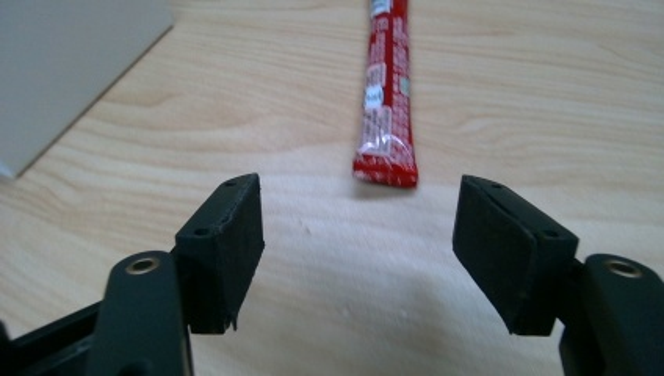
Input: Please determine how far apart point (94, 47) and point (445, 231) are. Report lengths in mm.
Output: 193 mm
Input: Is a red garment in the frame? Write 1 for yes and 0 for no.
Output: 0
Input: Report the depth value at the sachet. Report lengths in mm.
Output: Looks like 153 mm.
